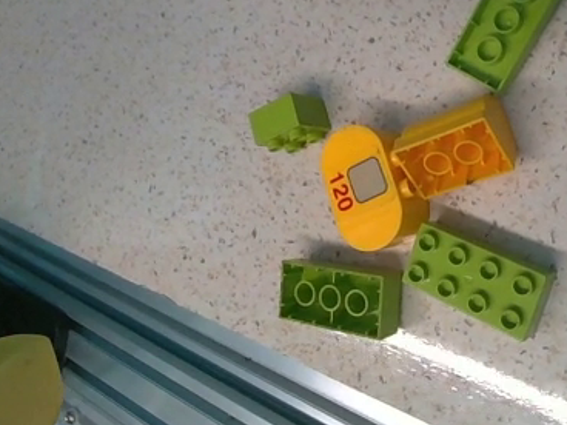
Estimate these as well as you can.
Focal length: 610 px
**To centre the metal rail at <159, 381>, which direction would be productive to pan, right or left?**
left

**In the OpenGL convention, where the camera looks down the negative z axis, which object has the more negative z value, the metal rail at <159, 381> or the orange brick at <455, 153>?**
the metal rail

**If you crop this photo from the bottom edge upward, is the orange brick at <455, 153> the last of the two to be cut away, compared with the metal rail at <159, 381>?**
yes

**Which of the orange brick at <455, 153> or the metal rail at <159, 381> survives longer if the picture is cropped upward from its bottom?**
the orange brick

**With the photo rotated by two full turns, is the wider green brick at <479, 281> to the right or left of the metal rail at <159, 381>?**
right

